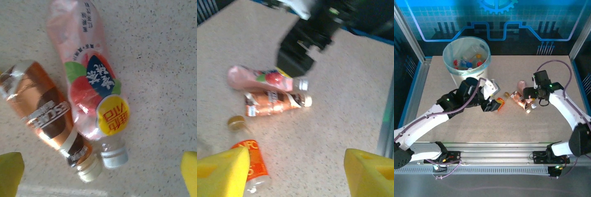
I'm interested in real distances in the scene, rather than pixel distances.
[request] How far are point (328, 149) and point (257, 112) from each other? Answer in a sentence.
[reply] Taking depth into account, point (328, 149) and point (257, 112) are 18.4 centimeters apart.
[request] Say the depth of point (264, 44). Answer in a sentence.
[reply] The estimated depth of point (264, 44) from the camera is 55.2 centimeters.
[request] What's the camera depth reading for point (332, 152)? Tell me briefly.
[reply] The distance between the lens and point (332, 152) is 36.2 centimeters.
